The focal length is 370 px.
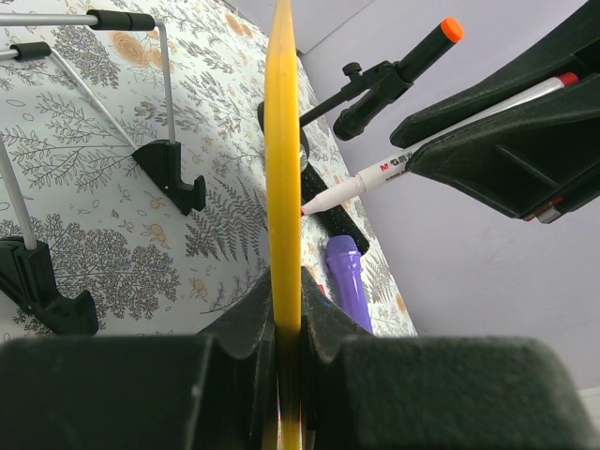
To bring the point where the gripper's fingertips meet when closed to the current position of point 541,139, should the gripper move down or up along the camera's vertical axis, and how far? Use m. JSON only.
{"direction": "up", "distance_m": 0.056}

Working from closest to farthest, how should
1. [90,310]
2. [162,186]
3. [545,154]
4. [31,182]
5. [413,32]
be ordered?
[545,154] < [90,310] < [31,182] < [162,186] < [413,32]

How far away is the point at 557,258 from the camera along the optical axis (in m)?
0.654

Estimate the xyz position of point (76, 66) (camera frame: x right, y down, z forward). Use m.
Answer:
(-0.182, -0.136, 0.305)

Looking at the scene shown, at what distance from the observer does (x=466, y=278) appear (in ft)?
2.405

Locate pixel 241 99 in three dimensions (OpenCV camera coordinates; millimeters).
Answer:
(-73, -183, 523)

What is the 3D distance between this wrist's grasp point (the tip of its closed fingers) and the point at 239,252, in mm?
242

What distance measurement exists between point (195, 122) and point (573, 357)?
751mm

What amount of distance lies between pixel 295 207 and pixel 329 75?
0.861m

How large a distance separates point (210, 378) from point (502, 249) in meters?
0.776

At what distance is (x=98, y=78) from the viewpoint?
321 mm

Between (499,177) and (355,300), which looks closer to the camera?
(499,177)

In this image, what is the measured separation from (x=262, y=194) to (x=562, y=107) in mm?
355

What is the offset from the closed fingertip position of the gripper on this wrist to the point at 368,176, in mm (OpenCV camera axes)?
(34, -40, 9)

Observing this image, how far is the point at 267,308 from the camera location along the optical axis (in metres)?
0.100

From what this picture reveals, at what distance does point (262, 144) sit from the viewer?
1.716 feet

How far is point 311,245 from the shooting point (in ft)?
1.717

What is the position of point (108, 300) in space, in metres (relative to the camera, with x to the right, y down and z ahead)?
(-0.126, 0.049, 0.249)

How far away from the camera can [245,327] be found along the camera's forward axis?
3.37 inches

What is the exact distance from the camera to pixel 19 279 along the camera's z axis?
0.636 feet

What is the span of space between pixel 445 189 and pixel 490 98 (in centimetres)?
62.6

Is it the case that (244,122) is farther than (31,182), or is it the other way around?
(244,122)

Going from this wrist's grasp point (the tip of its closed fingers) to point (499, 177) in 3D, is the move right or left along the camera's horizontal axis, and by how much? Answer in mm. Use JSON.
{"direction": "right", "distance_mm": 97}

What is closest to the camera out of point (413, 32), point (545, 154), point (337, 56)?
point (545, 154)

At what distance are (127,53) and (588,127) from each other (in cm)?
38.2

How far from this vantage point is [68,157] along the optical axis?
0.267 meters

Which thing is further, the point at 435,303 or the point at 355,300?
the point at 435,303
